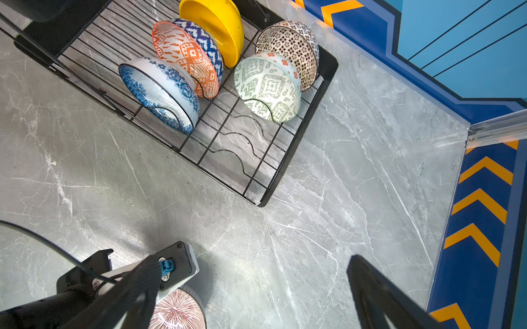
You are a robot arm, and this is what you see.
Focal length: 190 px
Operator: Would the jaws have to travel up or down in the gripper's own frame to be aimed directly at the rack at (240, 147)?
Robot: Down.
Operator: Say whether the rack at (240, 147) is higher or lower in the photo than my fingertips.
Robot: Higher.
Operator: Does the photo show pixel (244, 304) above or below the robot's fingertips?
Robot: Below.
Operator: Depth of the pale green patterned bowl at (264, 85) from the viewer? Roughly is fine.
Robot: Approx. 344 millimeters.
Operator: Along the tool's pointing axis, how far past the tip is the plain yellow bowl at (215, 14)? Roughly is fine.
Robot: Approx. 261 millimeters.
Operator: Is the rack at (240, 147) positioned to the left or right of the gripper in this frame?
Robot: Left.
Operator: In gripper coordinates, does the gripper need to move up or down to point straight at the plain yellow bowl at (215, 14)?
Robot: Up.
